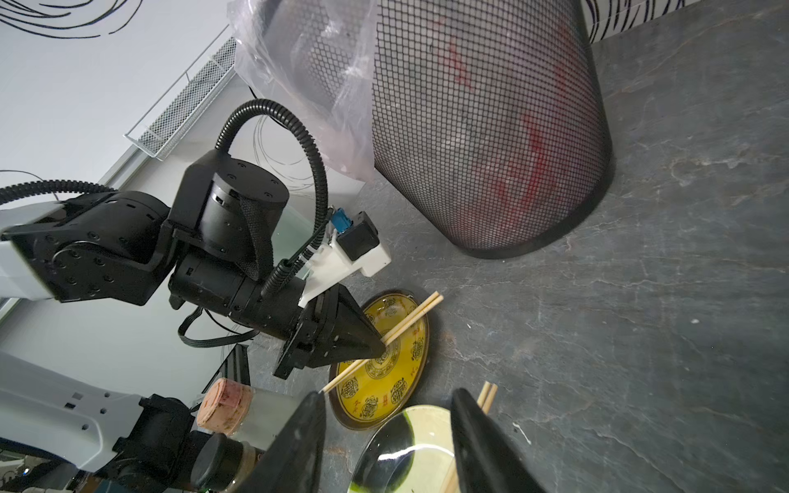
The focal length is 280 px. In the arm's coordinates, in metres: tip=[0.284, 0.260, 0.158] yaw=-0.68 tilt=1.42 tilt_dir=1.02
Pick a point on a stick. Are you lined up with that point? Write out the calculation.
Stick: at (395, 332)
Going straight down, the gripper lands: below the picture
Error right in the picture ~ -0.092 m
Error up in the picture ~ 0.134 m
Picture right, in the arm's axes = (cos(yaw), sin(yaw)) = (cos(-0.68), sin(-0.68)) = (0.778, -0.629)
Picture up, in the arm's axes = (-sin(yaw), cos(yaw)) = (0.629, 0.778)
Move = error right * picture right + error up * picture up = -0.092 * (0.778, -0.629) + 0.134 * (0.629, 0.778) = (0.013, 0.162) m
Goal = tip + move = (0.284, 0.260) + (0.013, 0.162) = (0.297, 0.422) m
Distance to move = sqrt(0.013**2 + 0.162**2) = 0.163 m
Lined up (within 0.02 m)? 0.163 >= 0.02, so no
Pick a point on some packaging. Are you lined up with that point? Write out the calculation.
Packaging: at (294, 36)
Going straight down, the gripper lands: below the picture
Error right in the picture ~ 0.018 m
Error up in the picture ~ 0.145 m
Picture right, in the arm's axes = (cos(yaw), sin(yaw)) = (cos(-0.68), sin(-0.68)) = (0.778, -0.629)
Picture up, in the arm's axes = (-sin(yaw), cos(yaw)) = (0.629, 0.778)
Move = error right * picture right + error up * picture up = 0.018 * (0.778, -0.629) + 0.145 * (0.629, 0.778) = (0.105, 0.101) m
Goal = tip + move = (0.284, 0.260) + (0.105, 0.101) = (0.389, 0.361) m
Distance to move = sqrt(0.105**2 + 0.101**2) = 0.146 m
Lined up (within 0.02 m)? 0.146 >= 0.02, so no
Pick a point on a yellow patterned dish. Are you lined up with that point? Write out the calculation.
Yellow patterned dish: at (371, 396)
Going straight down, the gripper lands: below the picture
Error right in the picture ~ -0.146 m
Error up in the picture ~ 0.098 m
Picture right, in the arm's axes = (cos(yaw), sin(yaw)) = (cos(-0.68), sin(-0.68)) = (0.778, -0.629)
Picture up, in the arm's axes = (-sin(yaw), cos(yaw)) = (0.629, 0.778)
Move = error right * picture right + error up * picture up = -0.146 * (0.778, -0.629) + 0.098 * (0.629, 0.778) = (-0.052, 0.168) m
Goal = tip + move = (0.284, 0.260) + (-0.052, 0.168) = (0.232, 0.428) m
Distance to move = sqrt((-0.052)**2 + 0.168**2) = 0.176 m
Lined up (within 0.02 m)? 0.176 >= 0.02, so no
